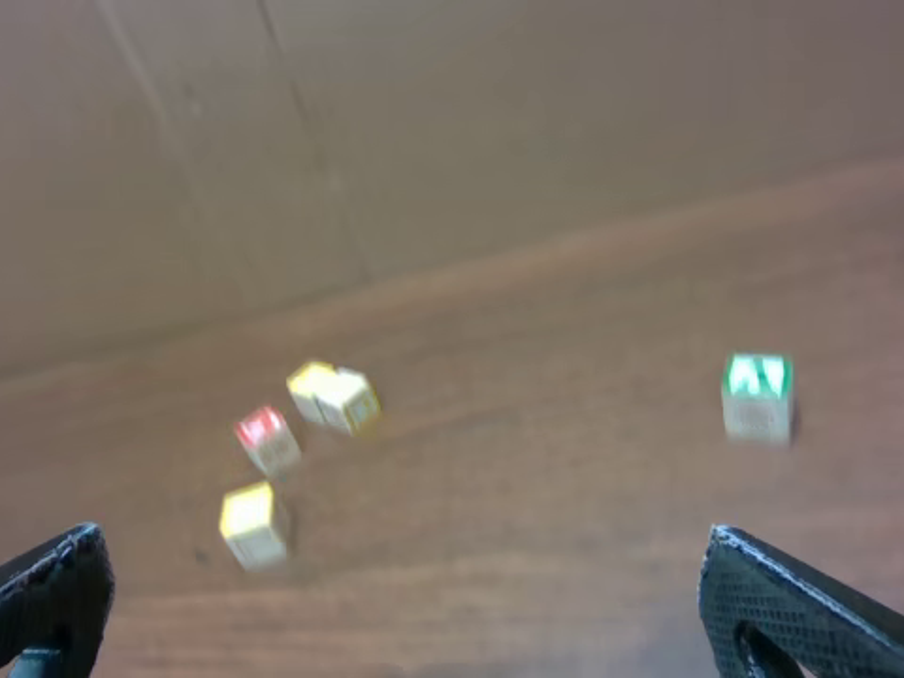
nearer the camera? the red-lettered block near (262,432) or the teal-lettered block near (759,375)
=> The teal-lettered block
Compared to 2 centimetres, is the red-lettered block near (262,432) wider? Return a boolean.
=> True
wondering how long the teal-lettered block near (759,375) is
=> 4.6 centimetres
